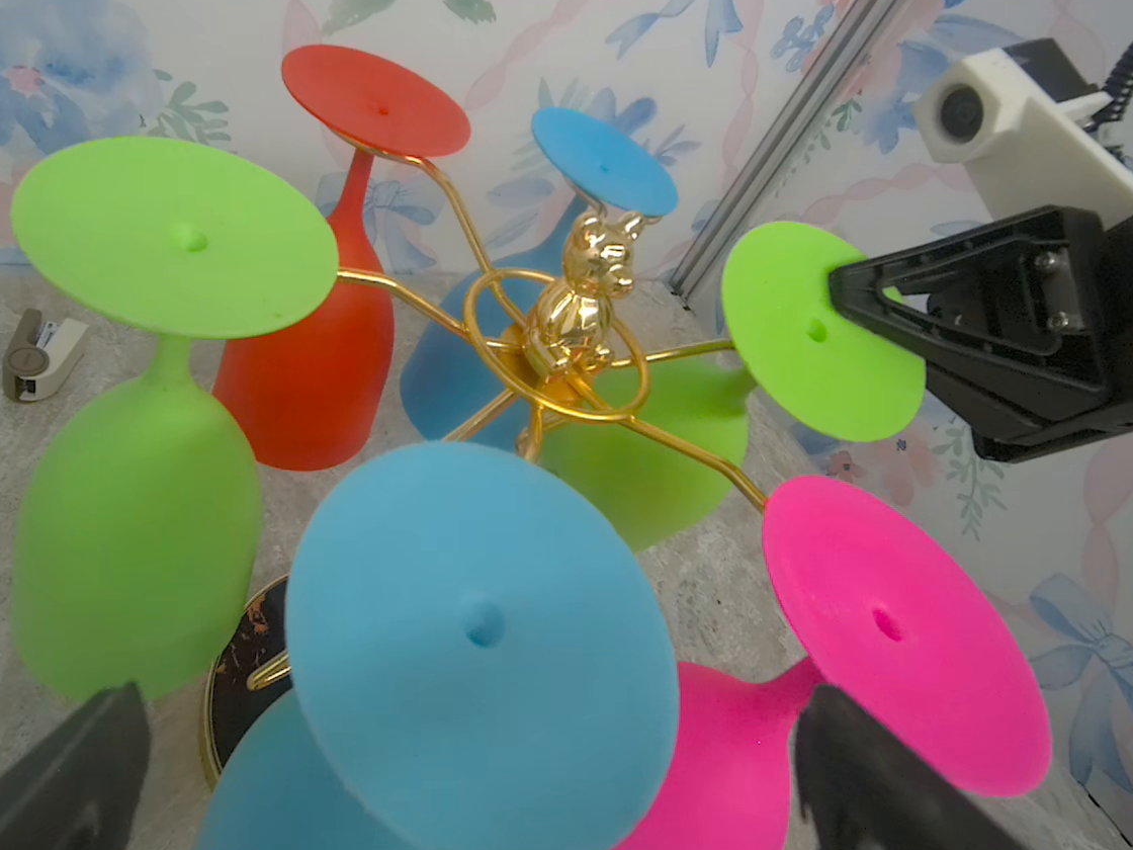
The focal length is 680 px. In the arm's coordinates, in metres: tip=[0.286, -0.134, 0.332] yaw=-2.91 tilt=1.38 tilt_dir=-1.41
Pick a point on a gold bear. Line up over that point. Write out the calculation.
Gold bear: at (583, 293)
Where the gripper would land: (419, 785)
Gap right in the image ≈ 0.041 m
Gap up in the image ≈ 0.126 m
Image right, in the arm's axes = (cos(yaw), sin(yaw)) = (cos(-2.91), sin(-2.91)) = (-0.973, -0.230)
Image up, in the arm's axes = (-sin(yaw), cos(yaw)) = (0.230, -0.973)
Move = gap right × image right + gap up × image up = 0.041 × (-0.973, -0.230) + 0.126 × (0.230, -0.973) = (-0.011, -0.132) m
Goal = tip + move = (0.286, -0.134) + (-0.011, -0.132) = (0.275, -0.266) m
Length of the move = √((-0.011)² + (-0.132)²) = 0.132 m
Lined up before the move (within 0.02 m)? 0.132 ≥ 0.02, so no
